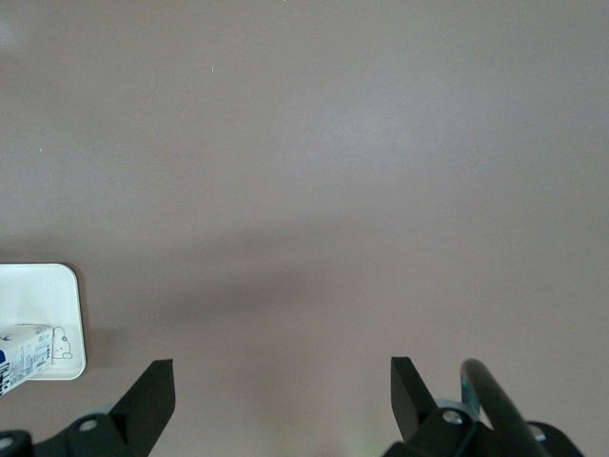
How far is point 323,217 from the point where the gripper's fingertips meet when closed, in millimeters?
467

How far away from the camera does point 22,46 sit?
0.60m

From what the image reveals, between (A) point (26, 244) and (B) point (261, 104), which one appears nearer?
(B) point (261, 104)

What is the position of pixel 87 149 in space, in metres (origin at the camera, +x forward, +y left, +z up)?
(0.619, 0.372, 0.136)

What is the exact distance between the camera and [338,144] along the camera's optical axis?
603 mm

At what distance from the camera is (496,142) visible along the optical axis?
594mm

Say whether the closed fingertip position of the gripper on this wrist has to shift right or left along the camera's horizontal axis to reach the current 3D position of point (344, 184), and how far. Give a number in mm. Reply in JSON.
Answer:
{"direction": "right", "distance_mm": 74}

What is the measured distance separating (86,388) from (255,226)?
0.45 m

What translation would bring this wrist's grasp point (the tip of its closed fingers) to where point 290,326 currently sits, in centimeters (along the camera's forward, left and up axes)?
(48.9, 1.8, -11.0)

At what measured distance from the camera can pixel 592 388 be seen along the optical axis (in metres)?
0.65

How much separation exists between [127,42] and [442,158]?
1.784 feet

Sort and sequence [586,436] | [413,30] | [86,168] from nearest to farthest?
1. [413,30]
2. [86,168]
3. [586,436]

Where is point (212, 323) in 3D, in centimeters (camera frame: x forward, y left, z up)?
(65.7, 16.8, -16.7)

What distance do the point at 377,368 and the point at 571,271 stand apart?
0.37 m

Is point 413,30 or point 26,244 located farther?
point 26,244

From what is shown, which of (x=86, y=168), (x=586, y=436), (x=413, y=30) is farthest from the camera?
(x=586, y=436)

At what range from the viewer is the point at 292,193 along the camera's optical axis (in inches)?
24.33

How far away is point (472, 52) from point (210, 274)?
562 millimetres

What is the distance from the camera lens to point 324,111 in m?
0.60

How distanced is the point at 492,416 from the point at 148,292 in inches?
25.08

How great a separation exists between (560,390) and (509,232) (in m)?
0.31

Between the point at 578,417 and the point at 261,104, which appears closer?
the point at 261,104

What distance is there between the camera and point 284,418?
0.68m

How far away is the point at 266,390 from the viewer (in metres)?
0.67

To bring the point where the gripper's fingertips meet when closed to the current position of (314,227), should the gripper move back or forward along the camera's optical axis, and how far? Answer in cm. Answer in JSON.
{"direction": "forward", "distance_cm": 46.1}

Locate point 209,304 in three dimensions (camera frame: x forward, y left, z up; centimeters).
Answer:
(65.2, 17.2, -13.1)

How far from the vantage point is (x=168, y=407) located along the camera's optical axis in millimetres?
144
